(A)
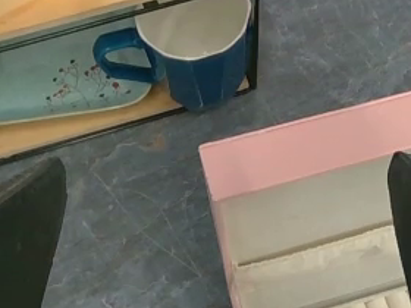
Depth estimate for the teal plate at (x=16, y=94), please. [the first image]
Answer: Its depth is about 0.502 m.
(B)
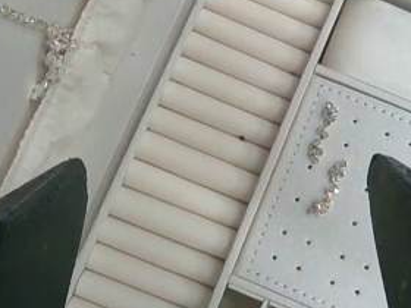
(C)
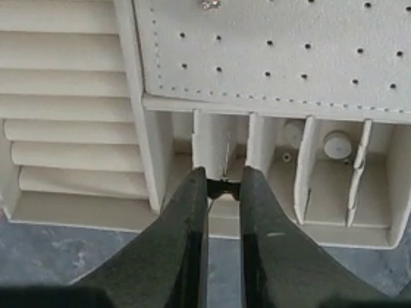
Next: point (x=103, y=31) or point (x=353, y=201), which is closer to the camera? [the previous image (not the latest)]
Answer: Point (x=103, y=31) is closer to the camera.
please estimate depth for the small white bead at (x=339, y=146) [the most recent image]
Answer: Roughly 0.229 m from the viewpoint.
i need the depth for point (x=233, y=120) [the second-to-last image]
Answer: Close to 0.277 m.
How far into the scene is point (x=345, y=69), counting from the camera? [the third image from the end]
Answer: It's 0.525 m away.
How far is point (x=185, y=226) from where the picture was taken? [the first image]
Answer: It's roughly 0.480 m from the lens.
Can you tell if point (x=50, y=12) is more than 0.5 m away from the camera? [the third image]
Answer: Nope
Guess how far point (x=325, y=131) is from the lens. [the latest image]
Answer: 0.230 m or so.
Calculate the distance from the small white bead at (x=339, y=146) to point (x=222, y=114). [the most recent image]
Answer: 0.050 m or so.
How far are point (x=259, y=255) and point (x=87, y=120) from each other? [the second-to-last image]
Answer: Just about 0.097 m.
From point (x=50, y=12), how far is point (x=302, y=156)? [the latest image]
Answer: They're about 0.102 m apart.
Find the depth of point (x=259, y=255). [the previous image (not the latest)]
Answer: It's 0.265 m away.
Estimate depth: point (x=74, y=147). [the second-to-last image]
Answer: The depth is 0.244 m.
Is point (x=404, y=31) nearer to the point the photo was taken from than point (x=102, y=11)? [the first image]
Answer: Nope
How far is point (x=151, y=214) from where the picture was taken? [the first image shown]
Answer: 0.486 m or so.
